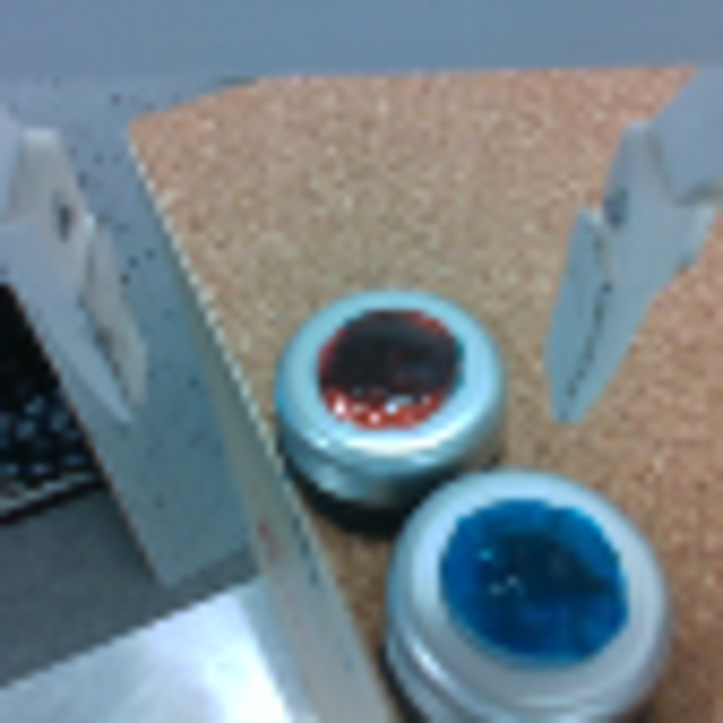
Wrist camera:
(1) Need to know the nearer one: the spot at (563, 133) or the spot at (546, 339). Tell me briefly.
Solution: The spot at (546, 339), it seems.
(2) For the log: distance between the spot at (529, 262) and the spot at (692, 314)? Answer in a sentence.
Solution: That's roughly 6.1 cm.
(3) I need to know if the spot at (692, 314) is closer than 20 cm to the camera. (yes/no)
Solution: no
